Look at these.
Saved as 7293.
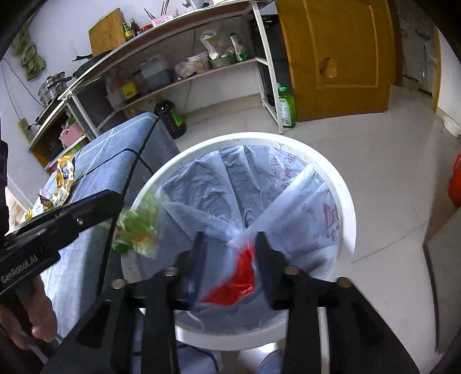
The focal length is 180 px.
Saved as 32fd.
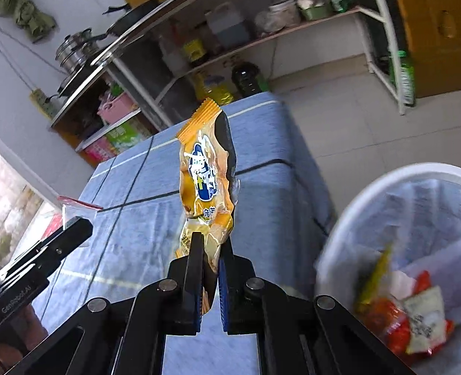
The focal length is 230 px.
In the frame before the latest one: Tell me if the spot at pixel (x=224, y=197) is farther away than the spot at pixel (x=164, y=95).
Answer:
No
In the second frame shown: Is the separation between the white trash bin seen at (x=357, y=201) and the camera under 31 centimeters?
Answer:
Yes
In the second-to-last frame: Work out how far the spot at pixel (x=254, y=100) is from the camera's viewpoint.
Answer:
That's 119.0 centimeters.
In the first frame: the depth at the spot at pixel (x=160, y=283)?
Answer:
Roughly 6.7 centimeters.
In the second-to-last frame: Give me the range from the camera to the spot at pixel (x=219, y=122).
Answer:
Maybe 117.4 centimeters.
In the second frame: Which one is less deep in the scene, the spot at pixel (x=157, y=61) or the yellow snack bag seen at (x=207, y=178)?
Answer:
The yellow snack bag seen at (x=207, y=178), by the look of it.
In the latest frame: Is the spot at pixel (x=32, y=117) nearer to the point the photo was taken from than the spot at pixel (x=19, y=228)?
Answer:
Yes
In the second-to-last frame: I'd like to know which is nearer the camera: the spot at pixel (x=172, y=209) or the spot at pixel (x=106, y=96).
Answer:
Going with the spot at pixel (x=172, y=209).
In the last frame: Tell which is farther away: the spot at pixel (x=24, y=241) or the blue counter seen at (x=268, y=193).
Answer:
The spot at pixel (x=24, y=241).
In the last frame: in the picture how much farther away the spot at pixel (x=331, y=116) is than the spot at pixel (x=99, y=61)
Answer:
My estimate is 18.5 centimeters.
